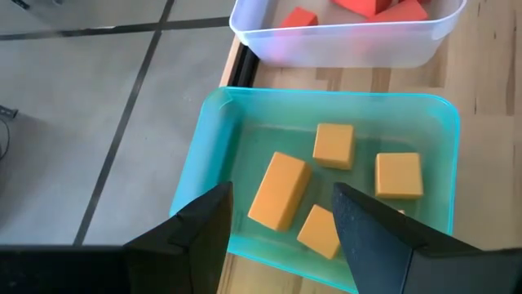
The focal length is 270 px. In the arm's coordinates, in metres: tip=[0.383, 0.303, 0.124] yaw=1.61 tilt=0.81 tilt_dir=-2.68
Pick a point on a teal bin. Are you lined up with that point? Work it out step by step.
Teal bin: at (326, 180)
Spot straight below the gripper: (336, 223)
Offset right in the picture: about -0.005 m
Offset up in the picture: about 0.038 m
Picture right, in the arm's axes = (cos(yaw), sin(yaw)) = (cos(1.61), sin(1.61)) = (-0.039, 0.999)
Picture up, in the arm's axes = (-sin(yaw), cos(yaw)) = (-0.999, -0.039)
Move = offset right * picture right + offset up * picture up = -0.005 * (-0.039, 0.999) + 0.038 * (-0.999, -0.039) = (-0.038, -0.006) m
New position = tip + move = (0.383, 0.303) + (-0.038, -0.006) = (0.345, 0.297) m
Length of the move = sqrt((-0.038)^2 + (-0.006)^2) = 0.038 m
Lined up (within 0.02 m)? 0.038 >= 0.02, so no
